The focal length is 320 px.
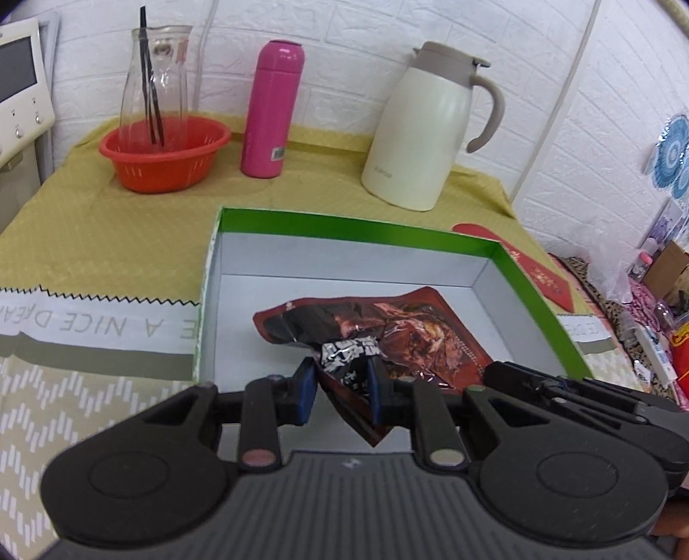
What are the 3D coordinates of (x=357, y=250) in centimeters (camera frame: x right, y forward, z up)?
(0.2, 29.0, 3.3)

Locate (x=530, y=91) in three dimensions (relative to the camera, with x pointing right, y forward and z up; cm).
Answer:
(35.8, 49.1, 39.7)

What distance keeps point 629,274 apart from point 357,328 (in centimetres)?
153.6

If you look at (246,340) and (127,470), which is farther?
(246,340)

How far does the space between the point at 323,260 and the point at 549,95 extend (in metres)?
0.62

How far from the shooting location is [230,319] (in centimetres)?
24.0

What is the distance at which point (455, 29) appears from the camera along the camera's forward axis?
396mm

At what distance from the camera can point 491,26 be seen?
0.39m

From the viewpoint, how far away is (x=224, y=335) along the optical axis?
0.748 feet

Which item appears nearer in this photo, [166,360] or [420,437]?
[420,437]

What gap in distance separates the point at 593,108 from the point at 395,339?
2.589 ft

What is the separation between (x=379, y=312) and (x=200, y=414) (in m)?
0.13

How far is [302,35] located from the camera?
0.38 metres

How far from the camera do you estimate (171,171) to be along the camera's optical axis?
0.32 metres

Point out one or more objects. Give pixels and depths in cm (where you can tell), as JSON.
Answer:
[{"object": "dark red snack packet", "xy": [379, 328], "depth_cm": 18.3}, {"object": "cream thermos jug", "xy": [431, 129], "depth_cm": 41.4}, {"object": "pink bottle", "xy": [271, 108], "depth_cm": 37.5}, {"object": "glass carafe", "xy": [159, 93]}, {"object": "green-rimmed white box", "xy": [353, 224], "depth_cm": 27.1}]

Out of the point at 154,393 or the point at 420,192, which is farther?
the point at 420,192

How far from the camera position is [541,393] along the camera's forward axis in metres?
0.15

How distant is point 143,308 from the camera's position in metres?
0.22
